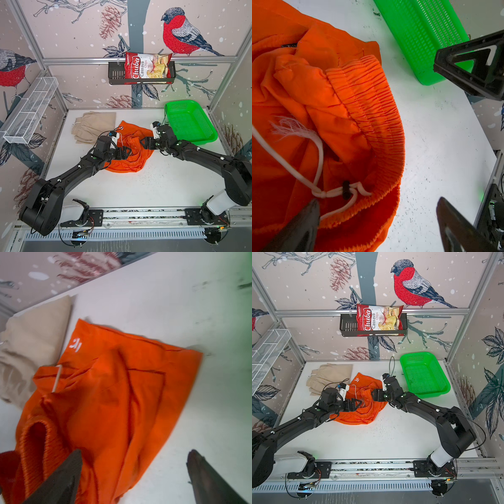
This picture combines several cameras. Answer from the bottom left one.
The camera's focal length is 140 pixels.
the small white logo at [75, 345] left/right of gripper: left
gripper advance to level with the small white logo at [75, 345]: 29 cm
